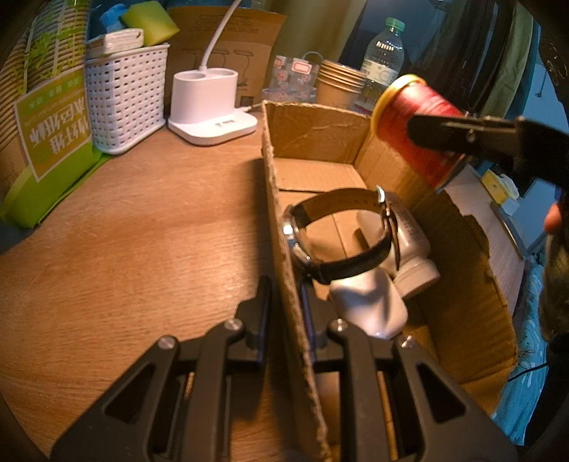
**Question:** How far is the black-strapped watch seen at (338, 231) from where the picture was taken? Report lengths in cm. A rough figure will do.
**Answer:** 18 cm.

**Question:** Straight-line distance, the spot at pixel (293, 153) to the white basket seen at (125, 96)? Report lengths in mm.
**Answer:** 195 mm.

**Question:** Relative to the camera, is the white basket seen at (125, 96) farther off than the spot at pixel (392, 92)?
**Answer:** Yes.

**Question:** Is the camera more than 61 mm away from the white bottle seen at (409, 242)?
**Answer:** Yes.

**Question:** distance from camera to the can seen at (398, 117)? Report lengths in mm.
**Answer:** 102 mm.

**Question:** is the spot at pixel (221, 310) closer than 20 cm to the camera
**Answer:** Yes.

